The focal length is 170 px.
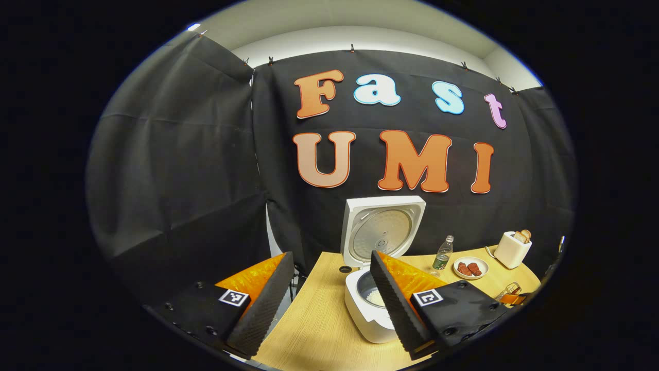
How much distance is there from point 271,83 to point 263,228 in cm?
101.6

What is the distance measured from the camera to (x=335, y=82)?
2.359ft

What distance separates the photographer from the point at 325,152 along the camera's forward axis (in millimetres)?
794

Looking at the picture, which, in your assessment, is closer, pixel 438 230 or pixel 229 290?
pixel 229 290

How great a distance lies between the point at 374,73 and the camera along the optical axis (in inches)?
25.90

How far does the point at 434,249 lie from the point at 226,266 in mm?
1032

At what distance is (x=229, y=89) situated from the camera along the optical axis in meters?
0.623

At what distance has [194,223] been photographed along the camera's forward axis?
1.391ft

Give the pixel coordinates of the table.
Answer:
(319, 319)

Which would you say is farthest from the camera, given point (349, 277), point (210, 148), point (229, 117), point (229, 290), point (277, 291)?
point (229, 117)

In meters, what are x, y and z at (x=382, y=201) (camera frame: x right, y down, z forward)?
(0.124, 0.042, 0.374)

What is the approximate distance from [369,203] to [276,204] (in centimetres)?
69.8

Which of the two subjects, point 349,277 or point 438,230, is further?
point 438,230

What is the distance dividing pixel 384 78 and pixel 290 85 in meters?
0.534

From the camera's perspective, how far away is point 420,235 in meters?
0.716

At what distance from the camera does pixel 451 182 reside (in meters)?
0.644

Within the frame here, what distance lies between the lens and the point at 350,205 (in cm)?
36.0

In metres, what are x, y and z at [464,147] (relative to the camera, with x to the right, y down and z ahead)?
(0.672, -0.222, 0.596)
